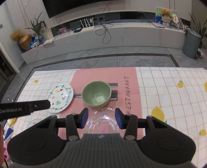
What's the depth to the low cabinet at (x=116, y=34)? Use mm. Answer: 1130 mm.
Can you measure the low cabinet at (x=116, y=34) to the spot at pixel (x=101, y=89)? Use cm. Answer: 107.5 cm.
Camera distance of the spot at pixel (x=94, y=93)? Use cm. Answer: 33.7 cm.
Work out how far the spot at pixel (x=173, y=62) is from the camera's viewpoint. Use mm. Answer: 908 mm.
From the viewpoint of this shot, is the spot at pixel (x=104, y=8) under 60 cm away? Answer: No.
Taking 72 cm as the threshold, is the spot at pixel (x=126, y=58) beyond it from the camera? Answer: Yes.
